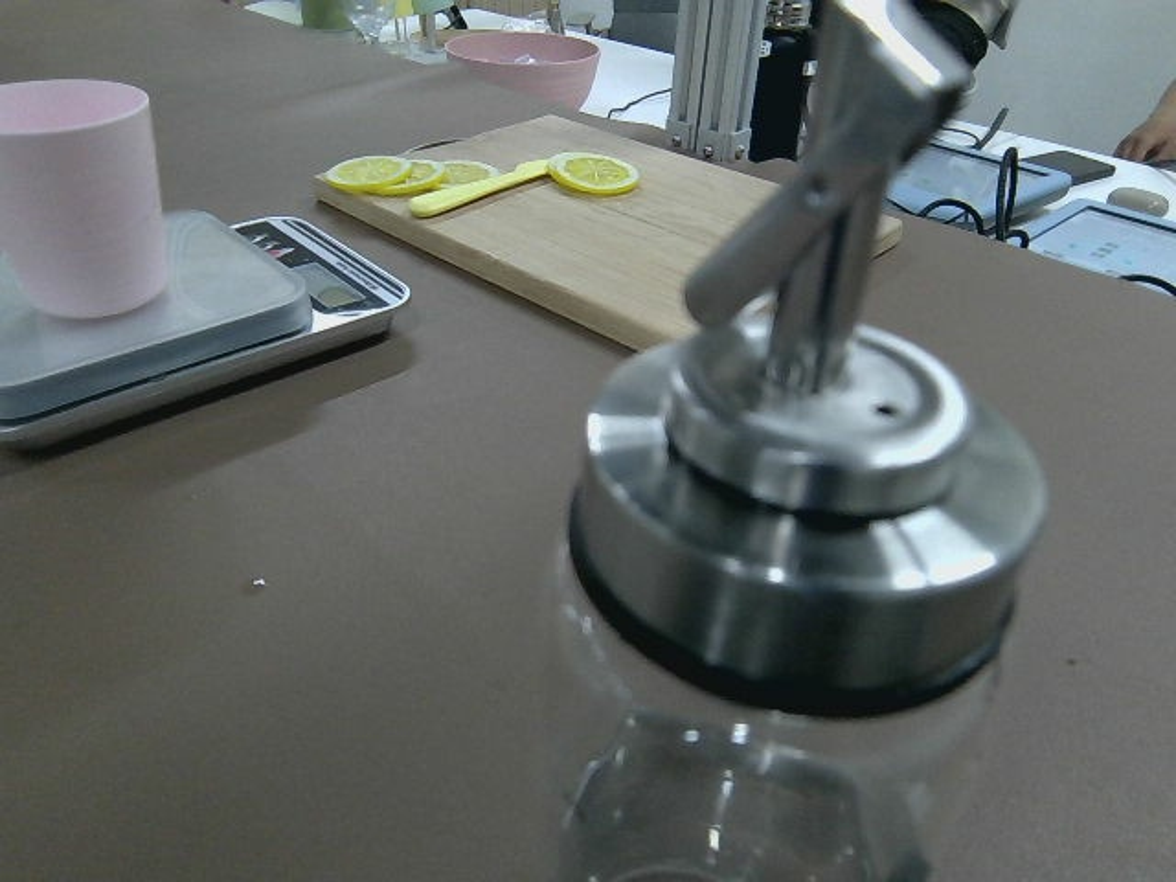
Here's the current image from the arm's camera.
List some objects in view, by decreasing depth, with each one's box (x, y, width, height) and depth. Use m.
1. pink bowl: [445, 31, 154, 77], 1.005 m
2. gray tablet device: [888, 141, 183, 85], 0.915 m
3. gray tablet device: [1025, 200, 151, 85], 0.787 m
4. lemon slice: [439, 160, 61, 27], 0.591 m
5. lemon slice: [549, 153, 90, 42], 0.588 m
6. lemon slice: [325, 156, 87, 37], 0.575 m
7. lemon slice: [369, 160, 76, 37], 0.574 m
8. yellow knife: [408, 160, 140, 57], 0.539 m
9. wooden cutting board: [314, 116, 463, 233], 0.486 m
10. gray plastic container lid: [0, 211, 312, 210], 0.393 m
11. silver kitchen scale: [0, 211, 410, 237], 0.391 m
12. pink cup: [0, 79, 167, 239], 0.338 m
13. glass jar with metal lid: [551, 0, 495, 882], 0.081 m

